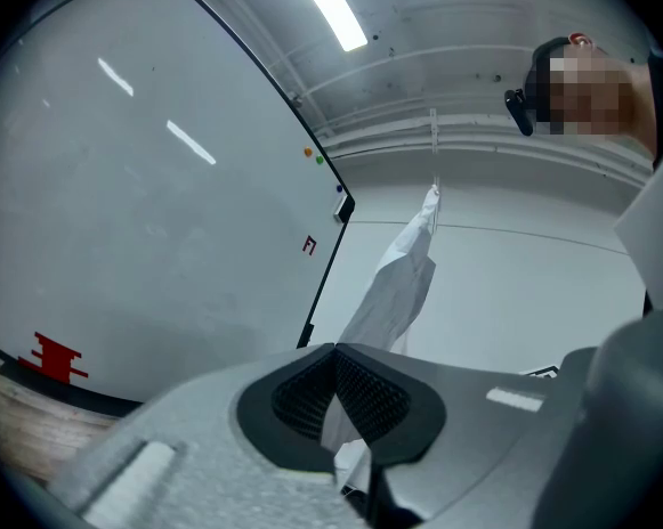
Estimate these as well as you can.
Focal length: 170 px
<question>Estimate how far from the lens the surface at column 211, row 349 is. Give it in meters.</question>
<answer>I'd estimate 0.346 m.</answer>
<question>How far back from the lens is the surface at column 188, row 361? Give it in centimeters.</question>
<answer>30.0 cm from the camera.</answer>
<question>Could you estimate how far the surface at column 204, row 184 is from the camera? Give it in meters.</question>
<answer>I'd say 0.299 m.</answer>
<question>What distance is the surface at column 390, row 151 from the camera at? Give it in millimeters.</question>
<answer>Depth: 1444 mm.</answer>
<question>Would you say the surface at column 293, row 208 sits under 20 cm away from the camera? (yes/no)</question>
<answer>no</answer>
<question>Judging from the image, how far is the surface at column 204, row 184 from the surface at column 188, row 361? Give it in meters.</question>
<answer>About 0.400 m apart.</answer>
